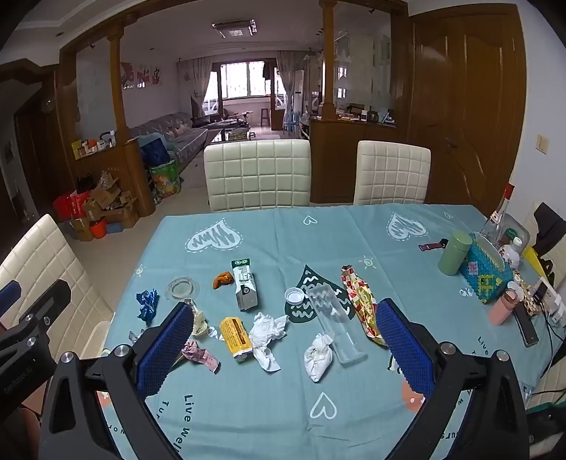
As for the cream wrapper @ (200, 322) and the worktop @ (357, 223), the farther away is the worktop.
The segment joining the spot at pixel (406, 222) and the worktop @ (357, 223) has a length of 183mm.
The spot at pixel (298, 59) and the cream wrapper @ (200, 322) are 6132mm apart.
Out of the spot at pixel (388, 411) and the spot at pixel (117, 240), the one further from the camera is the spot at pixel (117, 240).
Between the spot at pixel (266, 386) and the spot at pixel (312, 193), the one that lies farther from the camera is the spot at pixel (312, 193).
